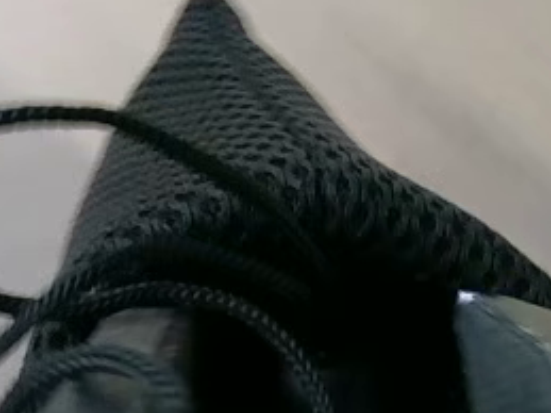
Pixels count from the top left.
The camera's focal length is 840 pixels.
Q1. Give me the depth of point x=466, y=369. Answer in cm. Digits only.
A1. 9.5

Q2. Measure how far point x=124, y=390 and point x=530, y=303 are from each other. Answer in cm. Digits only.
A2. 5.1

Q3. Need the farther of point x=71, y=294 and point x=124, y=390 from the camera.
A3. point x=71, y=294

Q4. Straight-line distance, point x=420, y=194 to point x=479, y=405? Answer in cm. Digits only.
A4. 2.7

Q5. Distance from camera to point x=479, y=405: does it exceed 6 centimeters? Write 1 for yes and 0 for no.
A5. 1

Q6. What's the camera's distance to point x=420, y=194? Answer in cm. Digits only.
A6. 10.3

